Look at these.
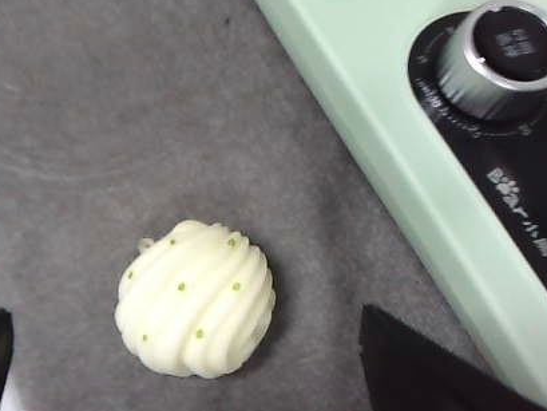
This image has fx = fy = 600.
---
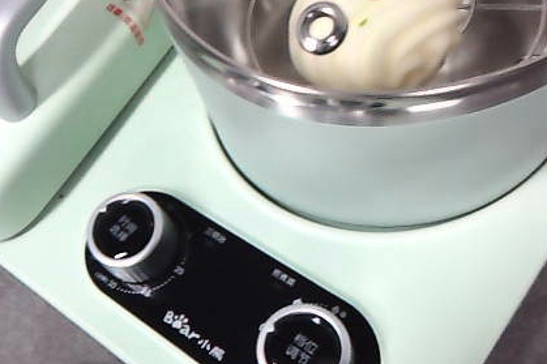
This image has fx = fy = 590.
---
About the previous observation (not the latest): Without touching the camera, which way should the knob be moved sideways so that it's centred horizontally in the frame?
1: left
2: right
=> 1: left
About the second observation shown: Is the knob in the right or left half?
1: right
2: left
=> 2: left
